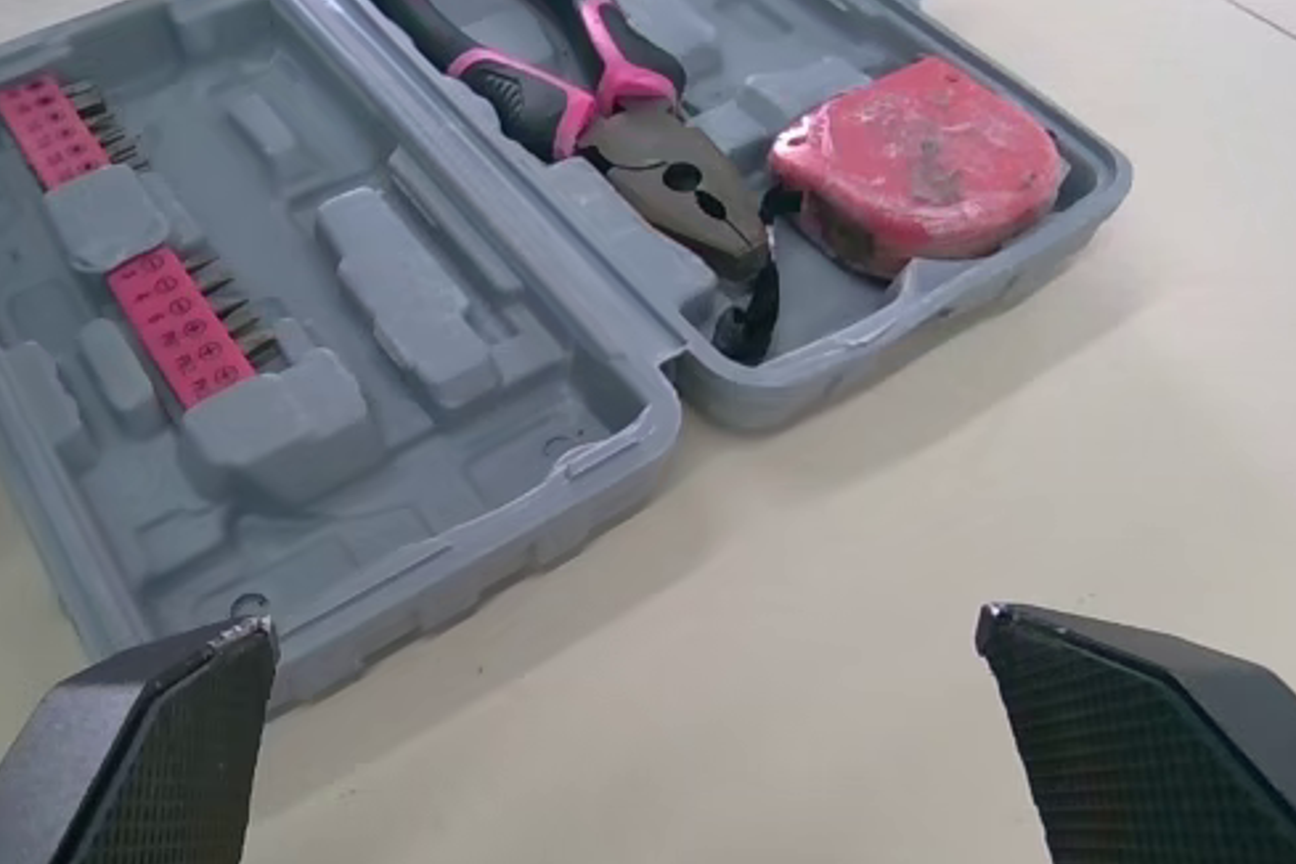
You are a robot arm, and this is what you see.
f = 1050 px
Prompt: What is the position of the pink tape measure in cm, measured from the camera along the axes x right, y forward, z up?
Response: (9.0, 24.2, 9.2)

